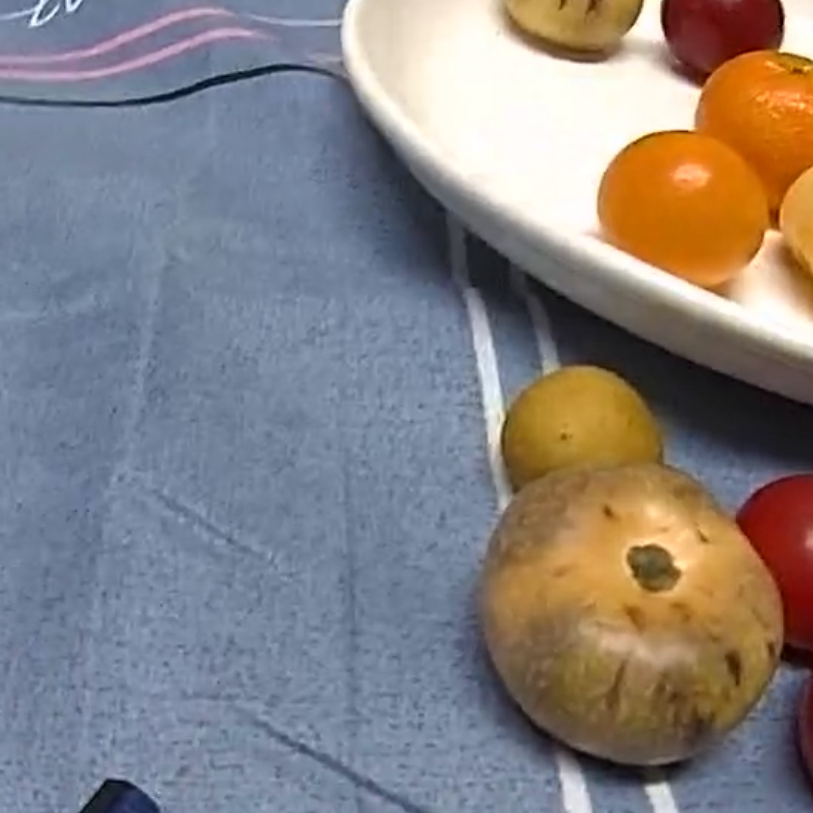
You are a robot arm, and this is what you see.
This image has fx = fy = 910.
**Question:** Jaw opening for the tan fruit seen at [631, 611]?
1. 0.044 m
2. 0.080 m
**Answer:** 1.

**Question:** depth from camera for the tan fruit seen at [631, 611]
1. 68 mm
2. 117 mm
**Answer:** 2.

